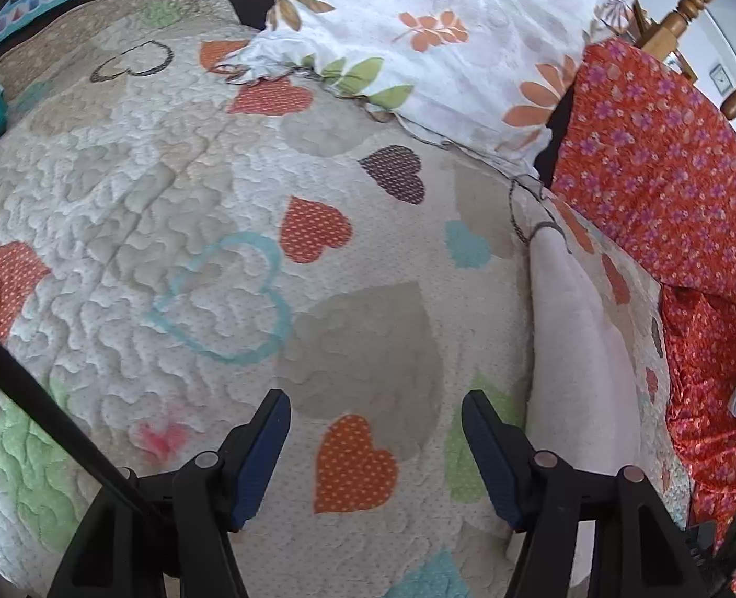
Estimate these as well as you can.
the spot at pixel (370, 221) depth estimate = 26.6 cm
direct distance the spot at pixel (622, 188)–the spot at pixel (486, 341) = 45.2 cm
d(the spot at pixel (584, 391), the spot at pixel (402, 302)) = 15.5 cm
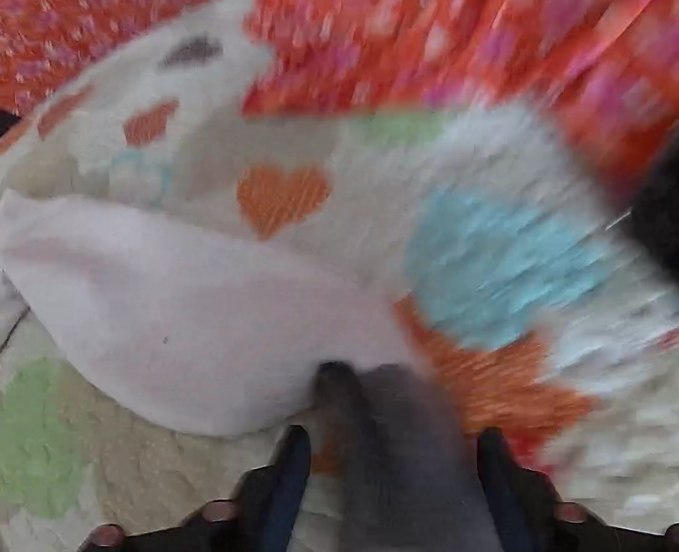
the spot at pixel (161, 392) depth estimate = 16.6 cm
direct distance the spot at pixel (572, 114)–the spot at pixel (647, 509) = 19.9 cm
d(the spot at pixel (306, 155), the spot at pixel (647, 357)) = 21.6 cm
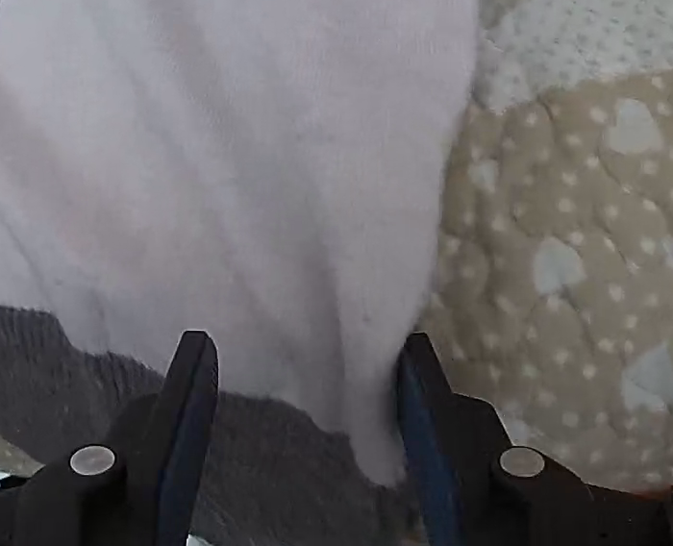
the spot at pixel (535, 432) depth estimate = 12.5 cm
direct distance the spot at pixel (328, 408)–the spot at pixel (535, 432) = 4.8 cm
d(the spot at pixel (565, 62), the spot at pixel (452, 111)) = 3.1 cm
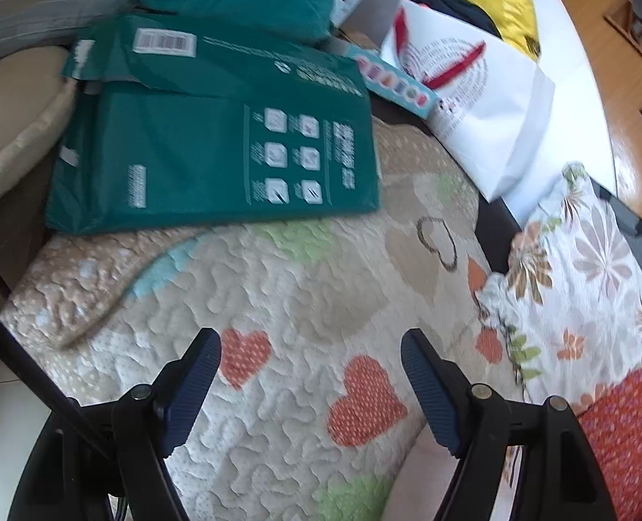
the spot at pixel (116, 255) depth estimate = 17.1 cm
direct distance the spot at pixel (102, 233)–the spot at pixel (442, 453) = 41.3 cm
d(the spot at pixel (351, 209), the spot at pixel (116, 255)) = 23.8 cm
